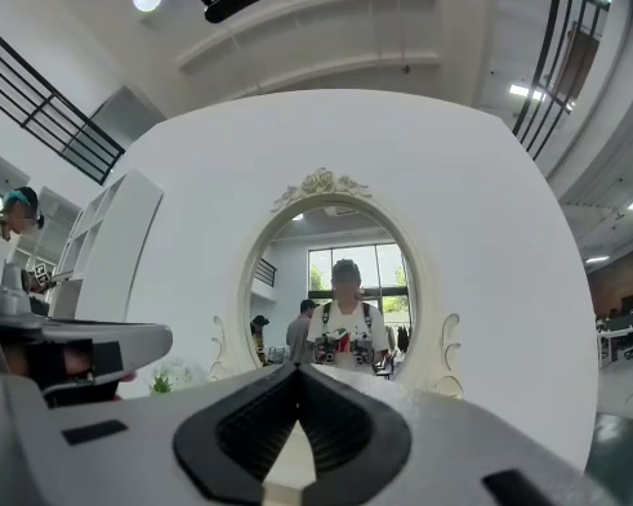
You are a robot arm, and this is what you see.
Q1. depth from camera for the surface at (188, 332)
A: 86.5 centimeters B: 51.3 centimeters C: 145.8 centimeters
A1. B

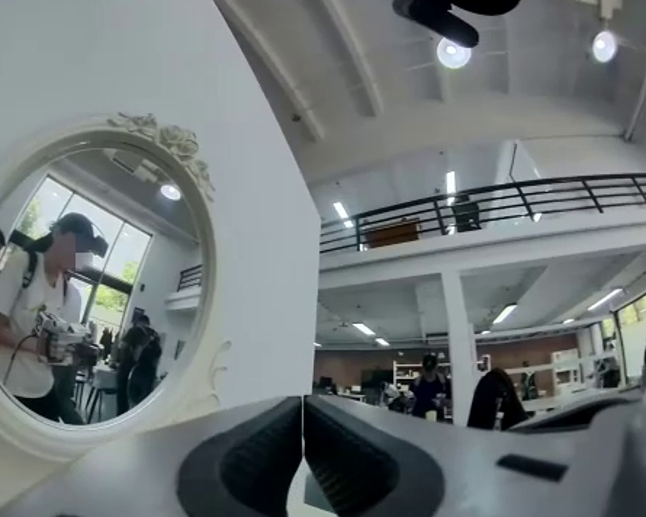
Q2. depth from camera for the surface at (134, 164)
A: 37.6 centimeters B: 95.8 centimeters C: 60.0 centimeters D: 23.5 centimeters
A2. A

